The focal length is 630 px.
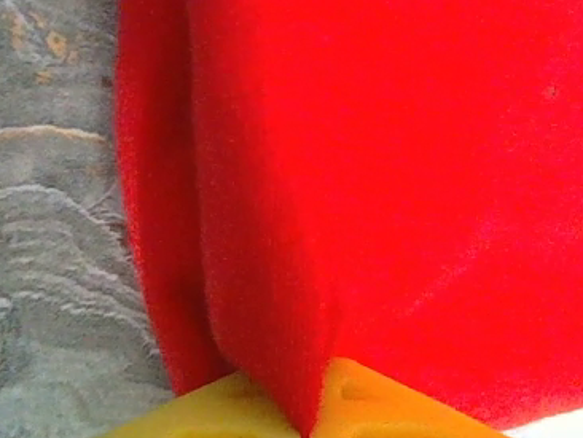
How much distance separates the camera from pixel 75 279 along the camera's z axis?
82mm

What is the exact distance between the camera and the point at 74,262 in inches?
3.18

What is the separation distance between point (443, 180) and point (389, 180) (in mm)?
11

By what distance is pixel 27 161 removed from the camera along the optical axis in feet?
0.244

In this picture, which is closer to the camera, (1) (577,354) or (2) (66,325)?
(2) (66,325)

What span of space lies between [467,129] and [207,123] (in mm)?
48

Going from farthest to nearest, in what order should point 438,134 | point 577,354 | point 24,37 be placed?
1. point 577,354
2. point 438,134
3. point 24,37

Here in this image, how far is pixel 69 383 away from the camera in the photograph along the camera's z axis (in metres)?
0.085

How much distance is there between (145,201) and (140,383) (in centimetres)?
2.7

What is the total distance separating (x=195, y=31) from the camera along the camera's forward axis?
3.03 inches

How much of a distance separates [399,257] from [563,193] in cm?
4.1

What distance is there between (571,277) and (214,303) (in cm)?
8.2

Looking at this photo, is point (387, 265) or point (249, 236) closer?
point (249, 236)

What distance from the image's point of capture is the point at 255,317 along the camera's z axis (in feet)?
0.263

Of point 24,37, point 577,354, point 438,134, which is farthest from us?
point 577,354

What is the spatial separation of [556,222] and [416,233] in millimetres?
37

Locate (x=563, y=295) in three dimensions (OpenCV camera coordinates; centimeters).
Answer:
(5.6, 1.6, 12.9)

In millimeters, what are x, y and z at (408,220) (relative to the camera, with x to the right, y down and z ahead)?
(19, 0, 104)

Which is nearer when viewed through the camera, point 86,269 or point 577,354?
point 86,269

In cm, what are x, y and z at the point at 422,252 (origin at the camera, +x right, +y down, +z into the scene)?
(2.2, 0.6, 10.6)

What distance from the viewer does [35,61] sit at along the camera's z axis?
0.072 meters

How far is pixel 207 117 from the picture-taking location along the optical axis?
0.263 feet

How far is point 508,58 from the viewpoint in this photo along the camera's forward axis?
106mm
